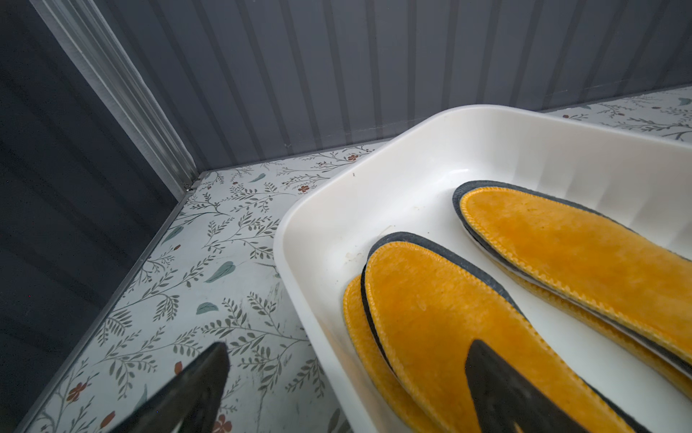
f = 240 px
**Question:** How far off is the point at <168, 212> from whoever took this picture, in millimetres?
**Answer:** 439 millimetres.

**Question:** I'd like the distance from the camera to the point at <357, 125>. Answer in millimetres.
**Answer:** 430 millimetres.

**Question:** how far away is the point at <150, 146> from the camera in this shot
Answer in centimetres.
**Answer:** 41.0 centimetres.

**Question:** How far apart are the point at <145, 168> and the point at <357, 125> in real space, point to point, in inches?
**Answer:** 14.4 inches.

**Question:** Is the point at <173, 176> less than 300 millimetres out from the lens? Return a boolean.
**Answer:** False

